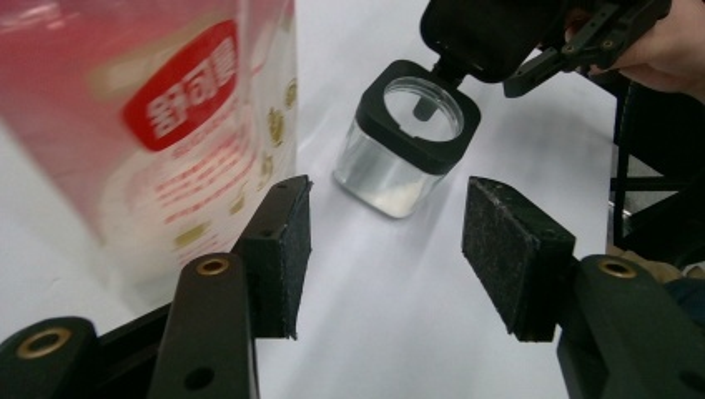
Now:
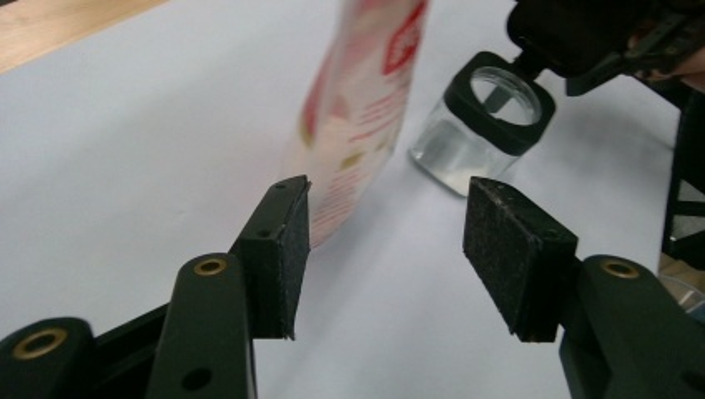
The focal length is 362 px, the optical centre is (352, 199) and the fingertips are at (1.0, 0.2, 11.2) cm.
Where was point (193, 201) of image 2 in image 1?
[73, 263]
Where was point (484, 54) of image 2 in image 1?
[401, 62]
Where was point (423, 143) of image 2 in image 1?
[348, 163]
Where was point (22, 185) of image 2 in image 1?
out of view
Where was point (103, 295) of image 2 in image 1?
out of view
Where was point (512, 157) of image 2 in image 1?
[436, 176]
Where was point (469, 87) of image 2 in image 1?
[383, 103]
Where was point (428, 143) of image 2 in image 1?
[354, 162]
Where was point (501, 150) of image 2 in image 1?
[422, 170]
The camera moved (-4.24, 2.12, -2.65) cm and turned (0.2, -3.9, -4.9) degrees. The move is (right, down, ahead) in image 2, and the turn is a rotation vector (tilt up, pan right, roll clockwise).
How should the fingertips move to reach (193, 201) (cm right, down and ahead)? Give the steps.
Match in image 1: (73, 263)
Lens distortion: small
With the camera's turn undone = (73, 263) rotated by (-0.2, 3.9, 4.9) degrees = (106, 239)
Disparity in x = 106 - 193 = -87 px
Pixels from centre = 106 - 352 = -246 px
Depth = (focal length · move right - pixels from centre · move ahead) / disparity = (362 · (-4.24) - (-246) · (-2.65)) / (-87) = (-1534.88 - 651.9) / (-87) = -2186.78 / (-87) = 25.1 cm
Right of the camera = (x - centre x) · depth / focal length = (193 - 352) · 25.1 / 362 = -11.0 cm
Down from the camera = (y - centre y) · depth / focal length = (201 - 199) · 25.1 / 362 = 0.1 cm
From the fingertips = (right, down, depth) - fingertips = (-11.0, 0.1, 25.1) - (1.0, 0.2, 11.2) = (-12.0, -0.1, 13.9) cm
If I closed now, would that point be between the fingertips? no
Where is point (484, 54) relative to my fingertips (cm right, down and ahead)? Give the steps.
Match in image 1: (401, 62)
Lens distortion: small
With the camera's turn undone = (401, 62) rotated by (-0.2, 3.9, 4.9) degrees = (438, 68)
Disparity in x = 438 - 484 = -46 px
Pixels from centre = 438 - 352 = 86 px
Depth = (focal length · move right - pixels from centre · move ahead) / disparity = (362 · (-4.24) - 86 · (-2.65)) / (-46) = (-1534.88 - (-227.9)) / (-46) = -1306.98 / (-46) = 28.4 cm
Right of the camera ≈ 10.4 cm
Down from the camera ≈ -11.5 cm
From the fingertips = (right, down, depth) - fingertips = (10.4, -11.5, 28.4) - (1.0, 0.2, 11.2) = (9.4, -11.7, 17.2) cm
If I closed now, would that point be between the fingertips? no
